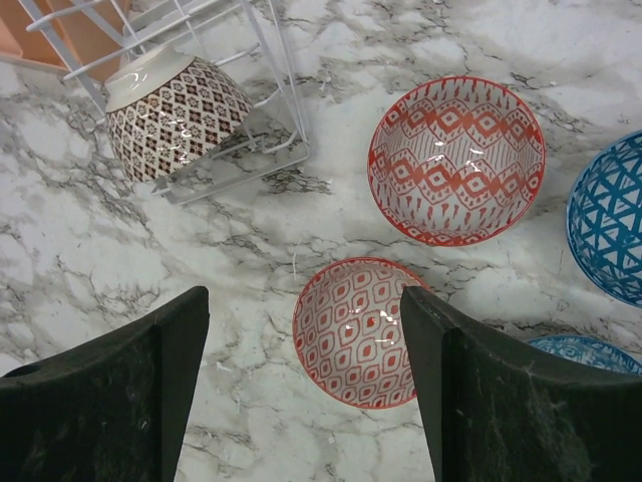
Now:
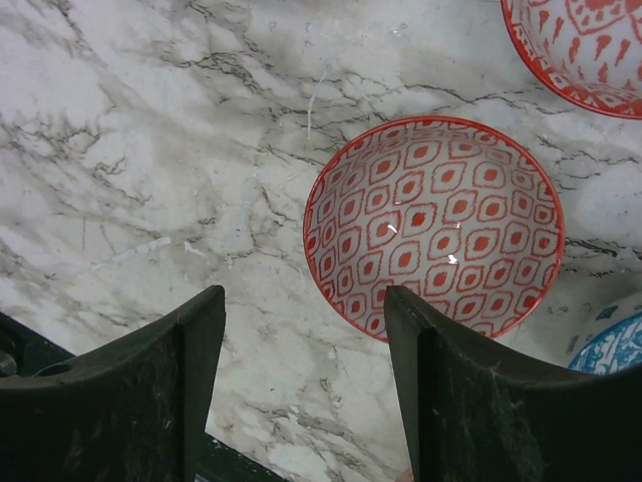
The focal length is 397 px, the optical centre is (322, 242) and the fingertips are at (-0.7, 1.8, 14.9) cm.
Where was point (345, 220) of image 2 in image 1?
[322, 328]
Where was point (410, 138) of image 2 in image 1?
[350, 271]
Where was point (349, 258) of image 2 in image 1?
[328, 353]
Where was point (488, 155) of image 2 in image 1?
[396, 275]
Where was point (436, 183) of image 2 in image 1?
[376, 296]
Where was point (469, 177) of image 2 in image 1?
[394, 289]
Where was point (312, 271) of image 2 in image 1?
[303, 364]
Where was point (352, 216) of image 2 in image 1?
[326, 325]
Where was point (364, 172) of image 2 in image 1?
[329, 295]
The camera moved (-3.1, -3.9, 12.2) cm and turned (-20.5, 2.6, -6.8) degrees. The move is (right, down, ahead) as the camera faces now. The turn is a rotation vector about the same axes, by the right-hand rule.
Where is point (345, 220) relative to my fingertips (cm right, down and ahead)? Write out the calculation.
In image 1: (322, 328)
Lens distortion: small
Without the rotation = (322, 328) rotated by (20.5, -2.6, 6.8) degrees = (302, 183)
Shift in x = 302 − 345 = -43 px
Pixels from centre = 302 − 322 = -20 px
Depth = (focal length × move right − pixels from centre × move ahead) ÷ shift = (397 × (-3.1) − (-20) × 12.2) ÷ (-43) = (-1230.7 − (-244)) ÷ (-43) = -986.7 ÷ (-43) = 22.9 cm
Right of the camera = (x − centre x) × depth ÷ focal length = (345 − 322) × 22.9 ÷ 397 = 1.3 cm
Down from the camera = (y − centre y) × depth ÷ focal length = (220 − 242) × 22.9 ÷ 397 = -1.3 cm
From the fingertips = (right, down, depth) − fingertips = (1.3, -1.3, 22.9) − (-0.7, 1.8, 14.9) = (2.0, -3.1, 8.0) cm
If I closed now, would that point be between the fingertips? no
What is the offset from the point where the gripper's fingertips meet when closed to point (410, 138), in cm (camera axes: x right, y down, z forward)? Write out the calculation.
In image 1: (350, 271)
Lens distortion: small
Without the rotation = (350, 271) rotated by (20.5, -2.6, 6.8) degrees = (337, 128)
Shift in x = 337 − 410 = -73 px
Pixels from centre = 337 − 322 = 15 px
Depth = (focal length × move right − pixels from centre × move ahead) ÷ shift = (397 × (-3.1) − 15 × 12.2) ÷ (-73) = (-1230.7 − 183) ÷ (-73) = -1413.7 ÷ (-73) = 19.4 cm
Right of the camera = (x − centre x) × depth ÷ focal length = (410 − 322) × 19.4 ÷ 397 = 4.3 cm
Down from the camera = (y − centre y) × depth ÷ focal length = (138 − 242) × 19.4 ÷ 397 = -5.1 cm
From the fingertips = (right, down, depth) − fingertips = (4.3, -5.1, 19.4) − (-0.7, 1.8, 14.9) = (5.0, -6.9, 4.5) cm
If I closed now, would that point be between the fingertips? no
